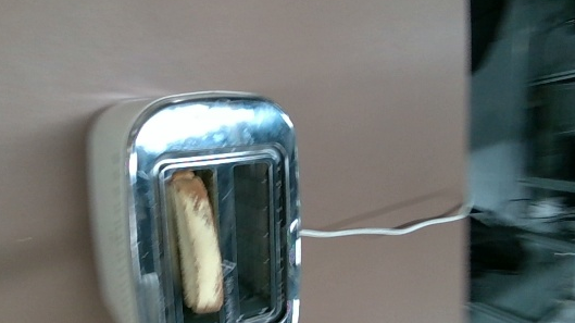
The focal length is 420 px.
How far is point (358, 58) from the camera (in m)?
0.61
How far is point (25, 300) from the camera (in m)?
0.44
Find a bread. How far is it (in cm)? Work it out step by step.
Position in the image: (196, 255)
Endpoints: (186, 171), (207, 312)
Span in pixels = √((207 - 186)² + (312 - 171)²) = 143 px
True span ≈ 11.3 cm
Distance from the camera = focal length × true span / span in pixels = 420 × 11.3 / 143 = 33.2 cm
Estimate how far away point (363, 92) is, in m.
0.63
